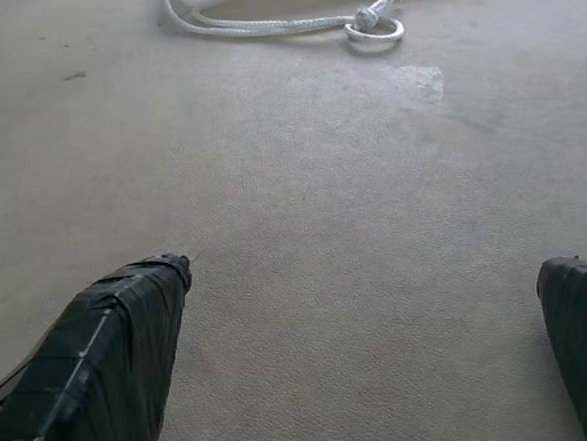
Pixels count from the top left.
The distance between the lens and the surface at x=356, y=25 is twenty-one centimetres.
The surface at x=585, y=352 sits eight centimetres from the camera.
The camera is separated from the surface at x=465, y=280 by twelve centimetres.
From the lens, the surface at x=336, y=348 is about eleven centimetres away.
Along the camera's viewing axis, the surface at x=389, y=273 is twelve centimetres out.
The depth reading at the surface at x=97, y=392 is six centimetres.
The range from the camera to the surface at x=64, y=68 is twenty-one centimetres.
